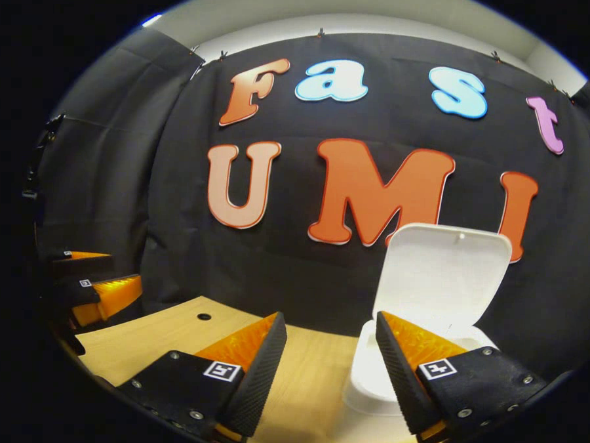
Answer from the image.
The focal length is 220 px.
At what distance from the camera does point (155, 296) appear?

About 69.9 centimeters.

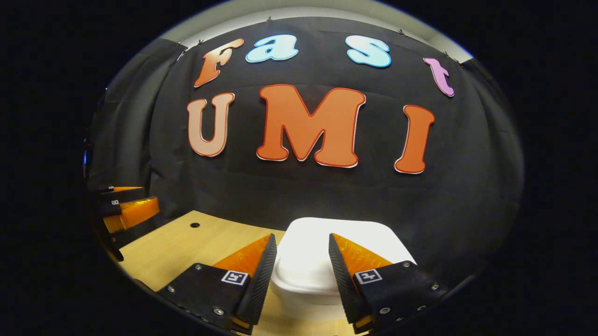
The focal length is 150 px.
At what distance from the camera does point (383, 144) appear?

About 47.2 centimeters.

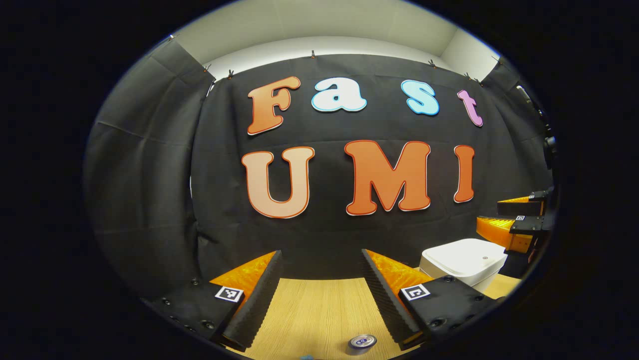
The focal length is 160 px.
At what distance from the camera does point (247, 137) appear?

About 63.6 centimeters.

